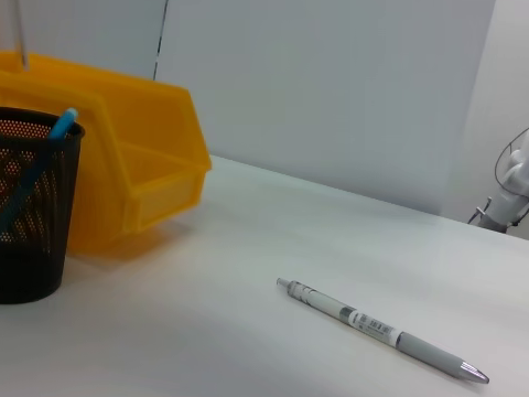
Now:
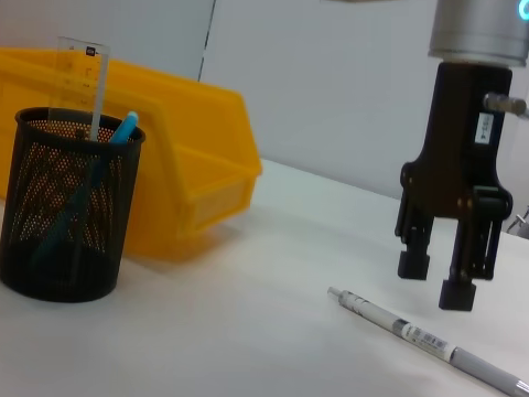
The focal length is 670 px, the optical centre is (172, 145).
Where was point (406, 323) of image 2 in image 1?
[352, 310]
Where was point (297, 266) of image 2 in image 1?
[247, 259]
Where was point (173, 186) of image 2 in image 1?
[117, 183]
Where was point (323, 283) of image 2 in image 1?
[272, 275]
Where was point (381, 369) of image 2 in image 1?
[327, 356]
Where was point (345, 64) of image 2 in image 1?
[295, 60]
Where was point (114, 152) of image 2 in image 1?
[51, 148]
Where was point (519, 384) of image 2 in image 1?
[463, 365]
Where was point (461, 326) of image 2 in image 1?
[408, 312]
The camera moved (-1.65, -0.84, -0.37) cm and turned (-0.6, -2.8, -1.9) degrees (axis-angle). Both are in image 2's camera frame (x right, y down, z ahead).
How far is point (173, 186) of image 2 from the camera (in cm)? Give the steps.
Same point in image 1: (117, 183)
Lens distortion: small
Without the rotation = (117, 183) rotated by (0.6, 2.8, 1.9) degrees = (149, 175)
Parallax in x = 149 - 173 = -24 px
Pixels from centre = 149 - 172 = -23 px
Depth = (focal length * move right - pixels from centre * move ahead) / parallax = (670 * (-1.65) - (-23) * (-0.37)) / (-24) = (-1105.5 - 8.51) / (-24) = -1114.01 / (-24) = 46.4 cm
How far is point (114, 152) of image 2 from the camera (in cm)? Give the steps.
Same point in image 1: (51, 148)
Lens distortion: small
Without the rotation = (51, 148) rotated by (0.6, 2.8, 1.9) degrees = (85, 138)
Parallax in x = 85 - 114 = -29 px
Pixels from centre = 85 - 172 = -87 px
Depth = (focal length * move right - pixels from centre * move ahead) / parallax = (670 * (-1.65) - (-87) * (-0.37)) / (-29) = (-1105.5 - 32.19) / (-29) = -1137.69 / (-29) = 39.2 cm
